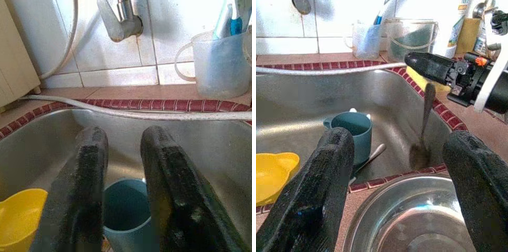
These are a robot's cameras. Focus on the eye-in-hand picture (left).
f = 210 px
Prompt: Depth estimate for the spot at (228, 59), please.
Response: Roughly 26.2 cm from the viewpoint.

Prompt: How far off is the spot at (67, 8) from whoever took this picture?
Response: Estimated at 40.5 cm.

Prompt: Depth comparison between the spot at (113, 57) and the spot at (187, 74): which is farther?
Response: The spot at (113, 57), I'd say.

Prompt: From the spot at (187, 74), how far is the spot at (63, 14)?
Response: Best guess: 27.4 cm.

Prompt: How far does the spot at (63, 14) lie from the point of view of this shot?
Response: It's roughly 41.5 cm from the lens.

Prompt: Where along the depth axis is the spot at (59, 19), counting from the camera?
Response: 42.5 cm, roughly.

